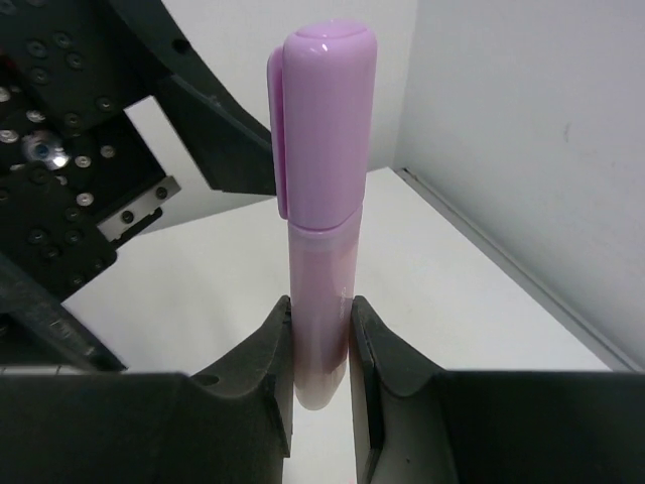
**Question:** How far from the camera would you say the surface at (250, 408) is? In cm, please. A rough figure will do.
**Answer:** approx. 6 cm

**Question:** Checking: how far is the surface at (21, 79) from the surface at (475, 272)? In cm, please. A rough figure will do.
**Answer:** approx. 60 cm

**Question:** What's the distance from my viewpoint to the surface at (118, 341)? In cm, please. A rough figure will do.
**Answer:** approx. 52 cm

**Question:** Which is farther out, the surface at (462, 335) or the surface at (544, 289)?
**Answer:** the surface at (544, 289)

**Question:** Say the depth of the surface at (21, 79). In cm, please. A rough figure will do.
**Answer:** approx. 14 cm

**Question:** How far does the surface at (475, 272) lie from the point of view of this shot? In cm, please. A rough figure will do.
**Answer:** approx. 62 cm

